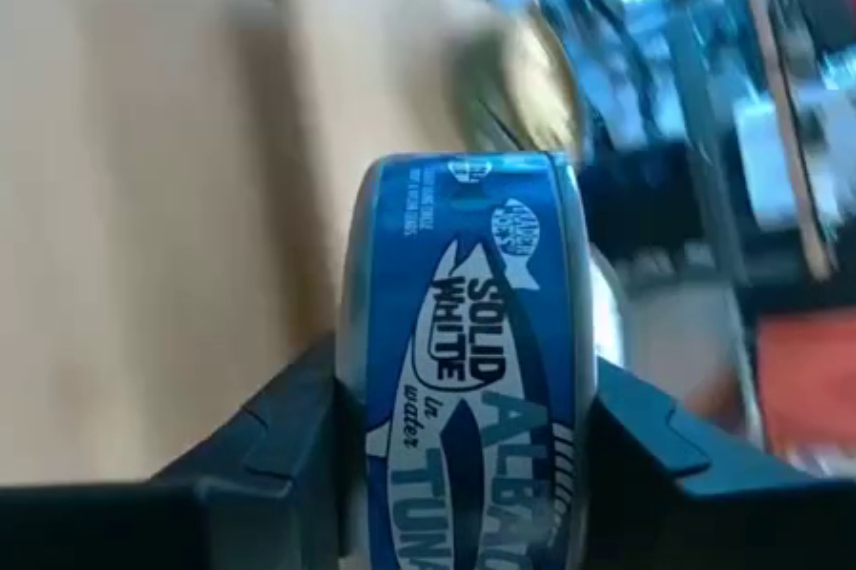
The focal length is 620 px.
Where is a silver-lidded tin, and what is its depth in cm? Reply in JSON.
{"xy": [466, 355], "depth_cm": 7.7}
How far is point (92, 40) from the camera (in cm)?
21.3
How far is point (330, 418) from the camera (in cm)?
7.5
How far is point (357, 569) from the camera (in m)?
0.082
